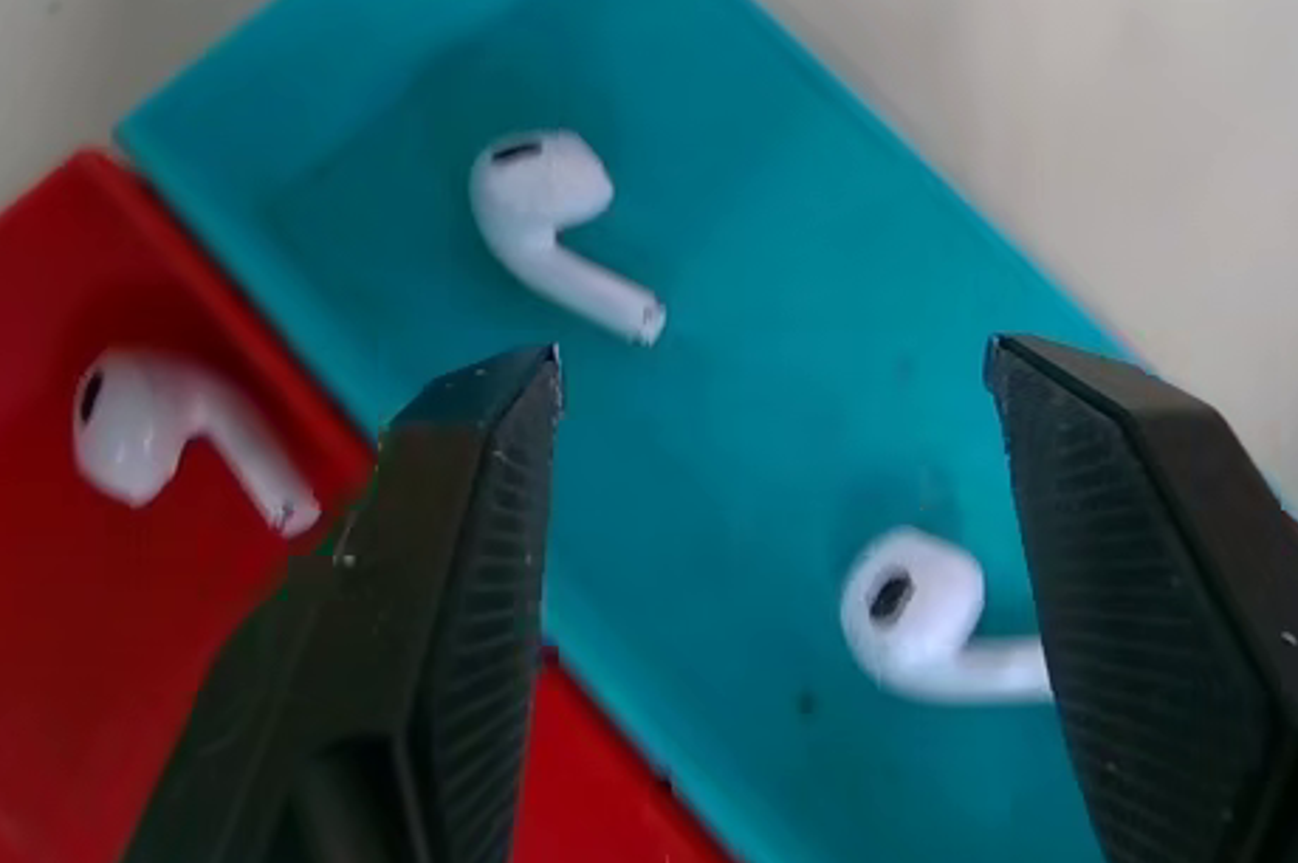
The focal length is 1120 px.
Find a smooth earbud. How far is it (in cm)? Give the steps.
Position in the image: (912, 602)
Opposite edges: (867, 547), (987, 700)
Span in pixels = sqrt((987 - 867)^2 + (700 - 547)^2) = 194 px
Physical span ≈ 2.2 cm
Distance = focal length * physical span / span in pixels = 1120 * 2.2 / 194 = 12.7 cm
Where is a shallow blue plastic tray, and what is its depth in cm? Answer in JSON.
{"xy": [805, 413], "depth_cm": 15.6}
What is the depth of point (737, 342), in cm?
15.9
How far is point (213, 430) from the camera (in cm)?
14.2
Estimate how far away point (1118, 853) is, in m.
0.075
